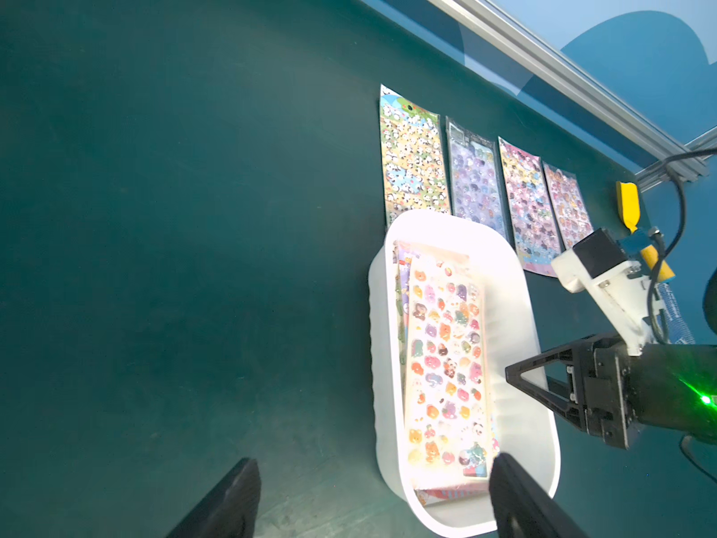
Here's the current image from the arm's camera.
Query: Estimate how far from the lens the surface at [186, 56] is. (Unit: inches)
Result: Approximately 11.9 inches
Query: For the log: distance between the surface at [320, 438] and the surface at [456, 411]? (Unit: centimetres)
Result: Approximately 13.2 centimetres
